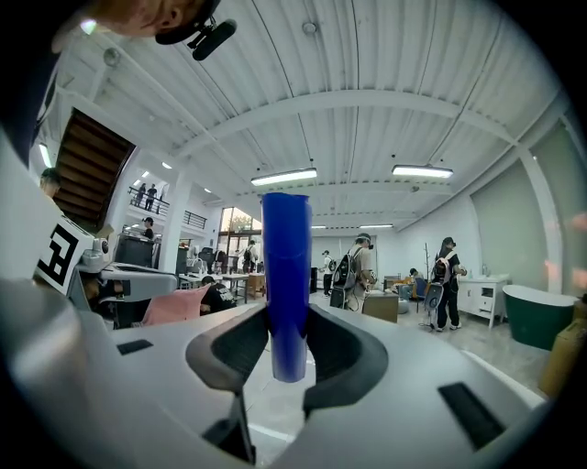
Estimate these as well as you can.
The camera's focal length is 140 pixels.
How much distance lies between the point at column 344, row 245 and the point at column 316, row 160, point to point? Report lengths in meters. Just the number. 3.58
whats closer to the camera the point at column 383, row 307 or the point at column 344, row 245 point at column 383, row 307
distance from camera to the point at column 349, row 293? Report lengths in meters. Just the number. 1.54
